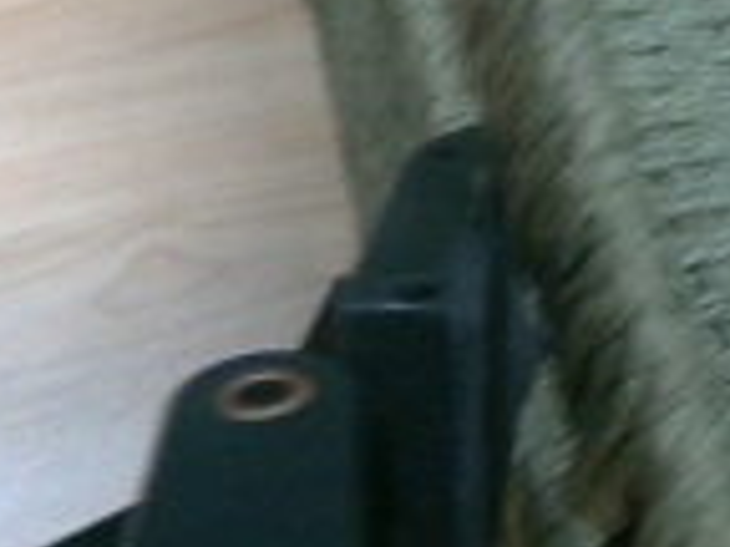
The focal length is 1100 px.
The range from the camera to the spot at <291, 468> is 0.067 m.
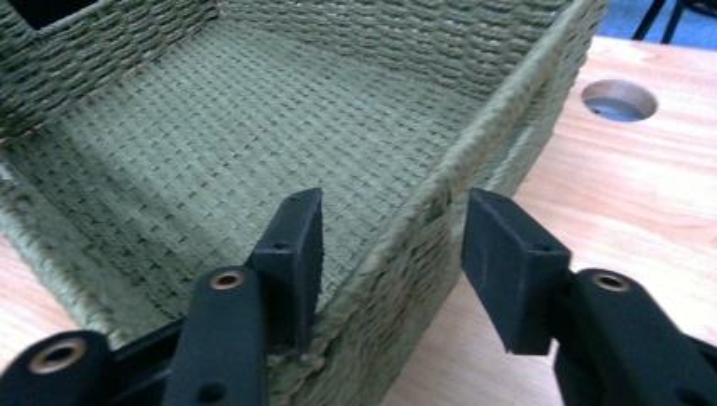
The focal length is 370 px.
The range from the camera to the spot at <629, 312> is 0.060 m.
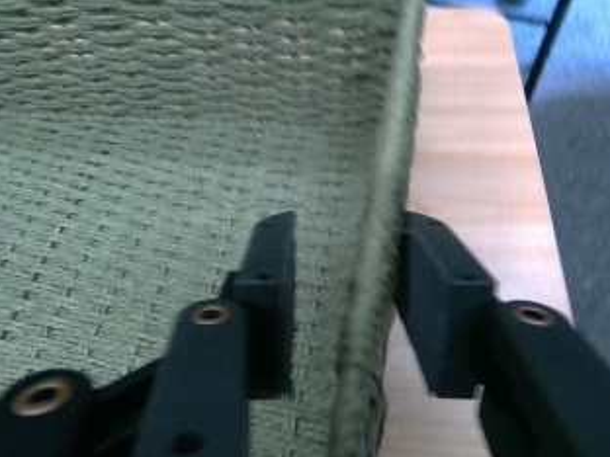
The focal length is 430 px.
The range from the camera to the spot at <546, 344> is 0.062 m.
